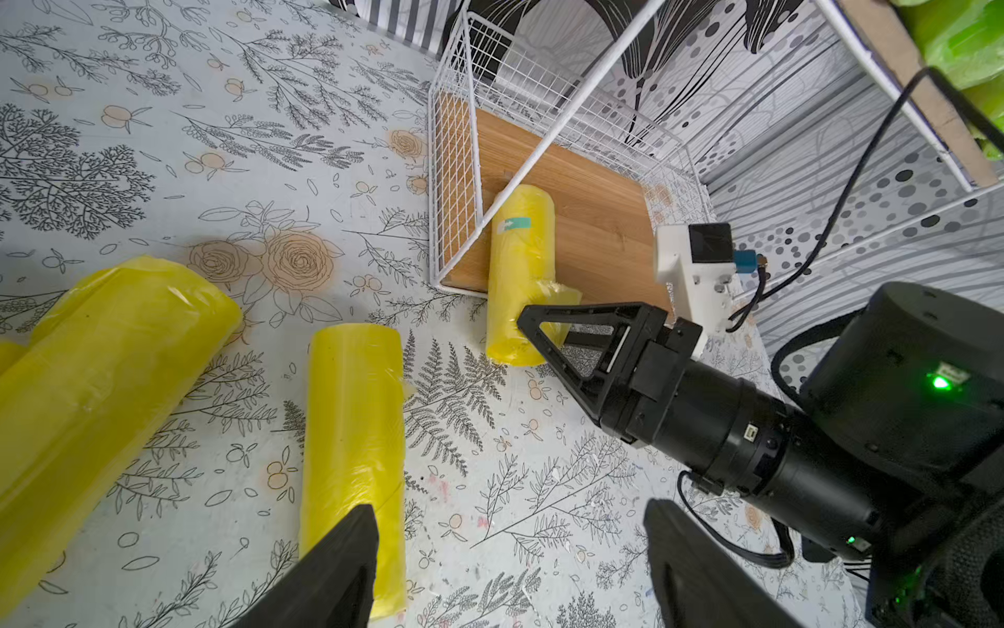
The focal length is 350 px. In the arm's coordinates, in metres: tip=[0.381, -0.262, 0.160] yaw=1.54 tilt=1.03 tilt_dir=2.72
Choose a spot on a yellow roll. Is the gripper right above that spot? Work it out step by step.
Yellow roll: at (353, 454)
Going straight down, the gripper lands at: (393, 507)
Offset right in the picture ≈ -0.023 m
Offset up in the picture ≈ 0.022 m
Picture right, in the arm's axes = (cos(yaw), sin(yaw)) = (cos(1.54), sin(1.54)) = (0.031, 1.000)
Picture up, in the arm's axes = (-sin(yaw), cos(yaw)) = (-1.000, 0.031)
Move = offset right × picture right + offset up × picture up = -0.023 × (0.031, 1.000) + 0.022 × (-1.000, 0.031) = (-0.023, -0.022) m
New position = tip + move = (0.381, -0.262) + (-0.023, -0.022) = (0.358, -0.284) m
Length of the move = √((-0.023)² + (-0.022)²) = 0.032 m
Lined up (within 0.02 m)? 0.032 ≥ 0.02, so no
